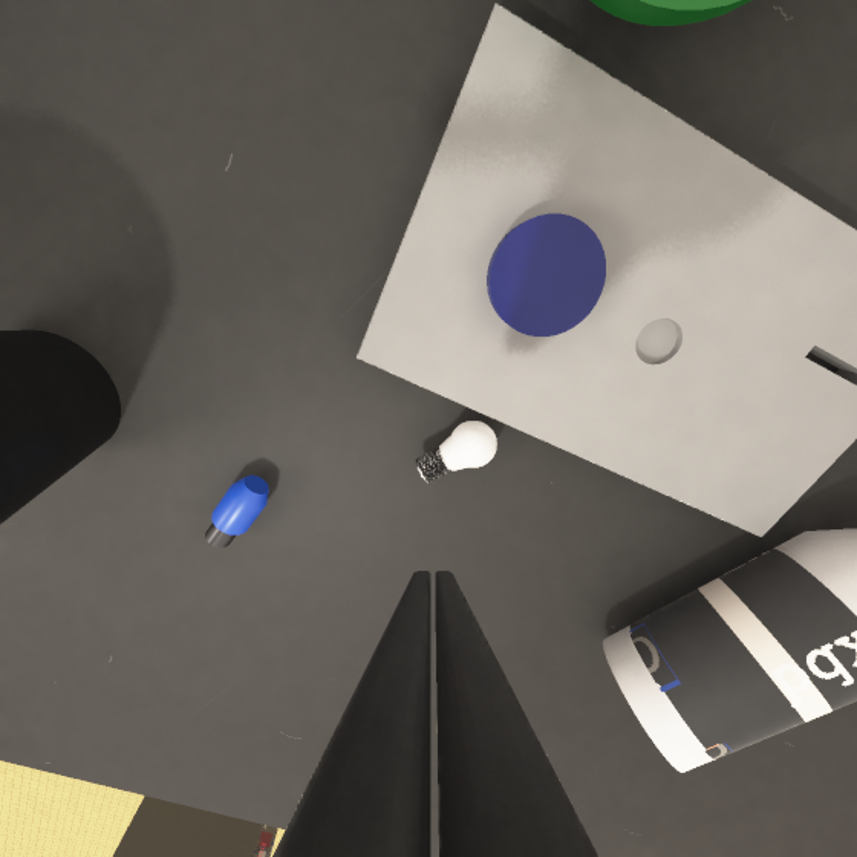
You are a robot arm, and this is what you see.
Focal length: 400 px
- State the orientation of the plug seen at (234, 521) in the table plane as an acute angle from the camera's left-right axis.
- 51 degrees
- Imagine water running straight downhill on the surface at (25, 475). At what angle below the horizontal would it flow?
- 82 degrees
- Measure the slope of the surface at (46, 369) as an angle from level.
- 83 degrees
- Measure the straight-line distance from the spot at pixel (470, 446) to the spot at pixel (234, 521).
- 4 inches
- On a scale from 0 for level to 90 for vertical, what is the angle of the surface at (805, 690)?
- 18 degrees
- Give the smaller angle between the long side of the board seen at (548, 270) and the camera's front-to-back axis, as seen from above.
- 66 degrees
